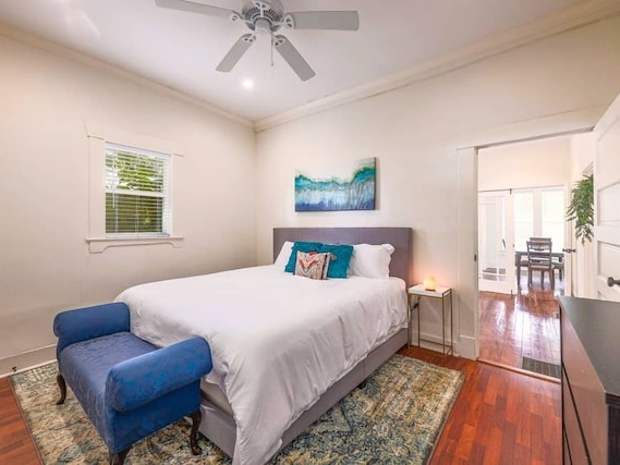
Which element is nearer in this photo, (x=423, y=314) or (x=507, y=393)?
(x=507, y=393)

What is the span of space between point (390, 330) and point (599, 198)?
1.85 meters

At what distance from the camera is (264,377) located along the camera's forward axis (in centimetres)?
141

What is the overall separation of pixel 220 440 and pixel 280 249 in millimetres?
2720

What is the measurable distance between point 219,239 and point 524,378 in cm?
369

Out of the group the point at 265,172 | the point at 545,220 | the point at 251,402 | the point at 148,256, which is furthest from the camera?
the point at 545,220

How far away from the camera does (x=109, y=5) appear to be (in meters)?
2.21

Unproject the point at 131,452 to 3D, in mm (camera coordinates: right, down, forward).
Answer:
(-1000, 1236, 1653)

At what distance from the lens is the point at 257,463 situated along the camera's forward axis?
138 cm

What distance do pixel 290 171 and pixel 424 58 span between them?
7.01 ft

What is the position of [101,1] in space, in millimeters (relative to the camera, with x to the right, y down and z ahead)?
(-1520, -1692, 2162)

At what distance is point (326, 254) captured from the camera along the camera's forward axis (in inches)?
116

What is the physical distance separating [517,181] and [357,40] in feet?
14.9

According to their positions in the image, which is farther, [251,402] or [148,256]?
[148,256]

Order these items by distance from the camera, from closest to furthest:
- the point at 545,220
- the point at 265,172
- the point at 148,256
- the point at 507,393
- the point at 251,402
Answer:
the point at 251,402, the point at 507,393, the point at 148,256, the point at 265,172, the point at 545,220

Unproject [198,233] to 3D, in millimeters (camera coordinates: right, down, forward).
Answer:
(-1457, 14, 3852)

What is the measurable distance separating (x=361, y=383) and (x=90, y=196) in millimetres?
3093

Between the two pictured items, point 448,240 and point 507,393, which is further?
point 448,240

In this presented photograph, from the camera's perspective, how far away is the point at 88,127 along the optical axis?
9.58 feet

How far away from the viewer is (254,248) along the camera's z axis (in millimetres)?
4618

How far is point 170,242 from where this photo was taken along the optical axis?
11.7 ft

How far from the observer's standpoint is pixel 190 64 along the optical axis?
297 centimetres

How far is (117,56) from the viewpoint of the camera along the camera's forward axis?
2.86 m
